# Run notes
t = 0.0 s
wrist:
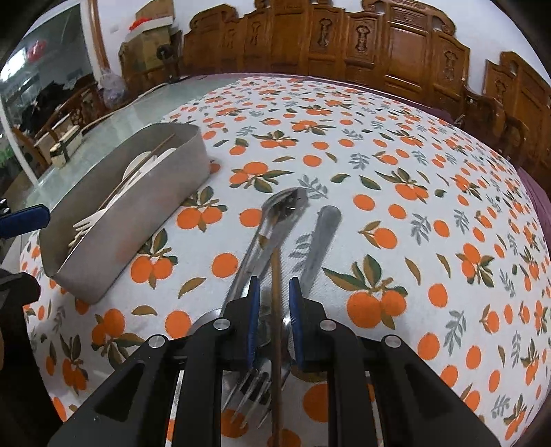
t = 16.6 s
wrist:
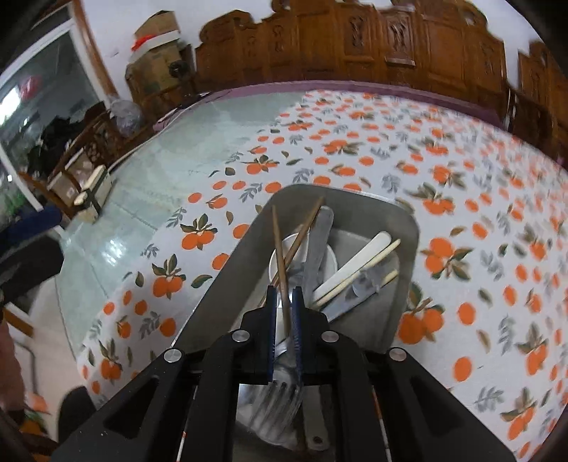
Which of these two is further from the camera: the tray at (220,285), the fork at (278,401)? tray
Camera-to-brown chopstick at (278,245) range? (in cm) 17
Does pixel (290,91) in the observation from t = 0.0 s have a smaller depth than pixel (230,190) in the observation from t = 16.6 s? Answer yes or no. No.
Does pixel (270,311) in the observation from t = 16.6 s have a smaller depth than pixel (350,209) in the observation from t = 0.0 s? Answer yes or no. Yes.
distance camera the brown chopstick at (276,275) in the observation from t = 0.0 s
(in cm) 15
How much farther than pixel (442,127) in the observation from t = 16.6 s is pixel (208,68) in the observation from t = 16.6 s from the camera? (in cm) 96
